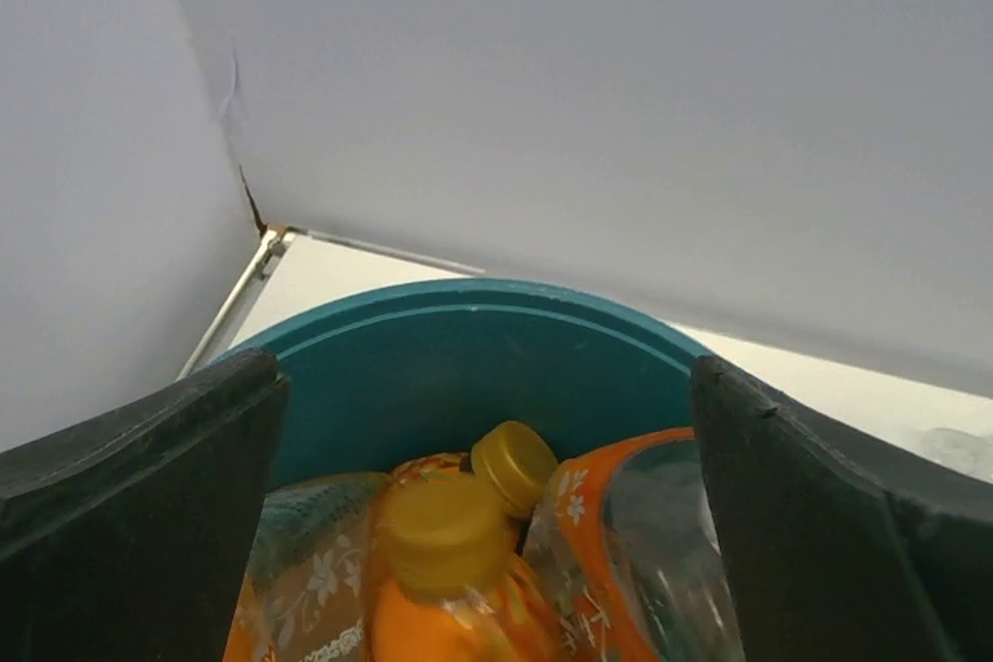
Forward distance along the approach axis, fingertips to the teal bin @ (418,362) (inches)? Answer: 2.5 in
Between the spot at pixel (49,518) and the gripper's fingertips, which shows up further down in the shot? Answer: The spot at pixel (49,518)
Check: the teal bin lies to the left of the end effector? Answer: Yes
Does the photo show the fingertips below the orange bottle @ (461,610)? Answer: No
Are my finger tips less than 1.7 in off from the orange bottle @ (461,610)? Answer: No
